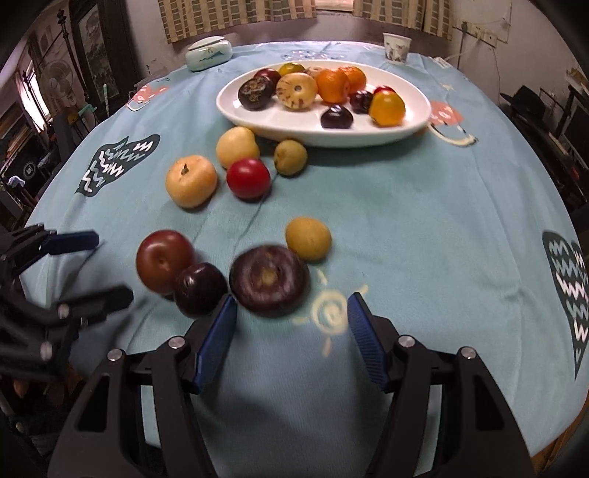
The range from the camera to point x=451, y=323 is 10.3 centimeters.
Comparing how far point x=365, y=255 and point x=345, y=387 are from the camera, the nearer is point x=345, y=387.
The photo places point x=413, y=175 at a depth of 17.1 centimeters.
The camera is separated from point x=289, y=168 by 17.1 centimeters.
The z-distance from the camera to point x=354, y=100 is 21.0 centimeters.
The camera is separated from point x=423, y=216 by 14.7 centimeters.
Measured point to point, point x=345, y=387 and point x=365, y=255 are 8.0 centimeters apart.
